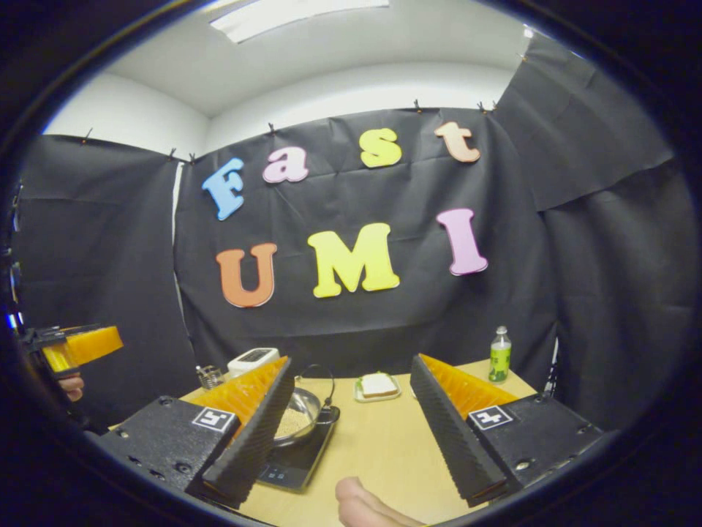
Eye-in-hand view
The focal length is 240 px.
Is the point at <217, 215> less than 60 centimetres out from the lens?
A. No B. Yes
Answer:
A
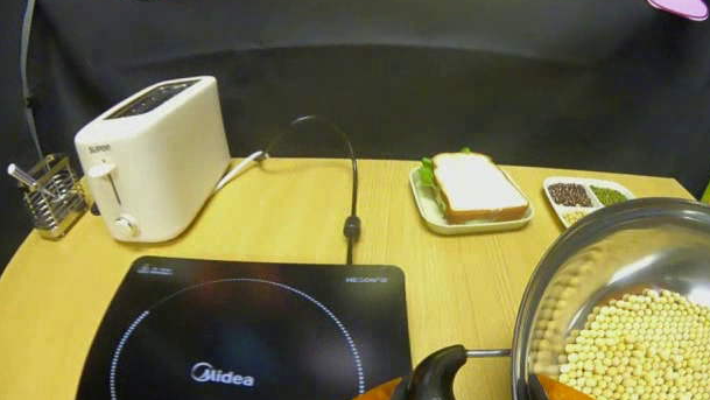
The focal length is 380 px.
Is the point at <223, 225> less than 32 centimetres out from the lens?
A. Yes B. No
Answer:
B
